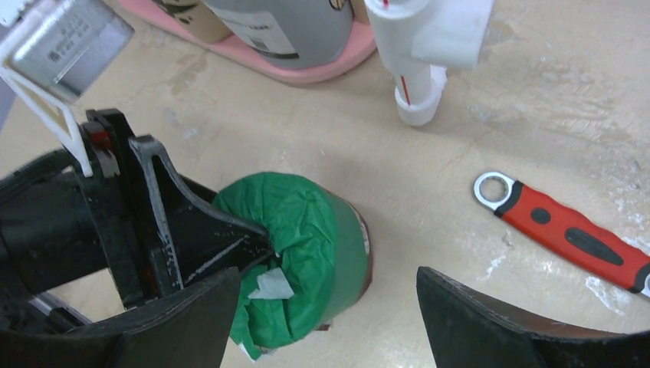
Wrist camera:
Which of right or left would make the claim 'the grey roll isn't on the gripper's ___' the truth, judging by the camera view? Return JSON.
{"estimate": "right"}
Measuring the gap starting at the gripper and ending at the grey roll, which direction would the ruler point, from the camera's view, right or left? Return JSON.
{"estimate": "left"}
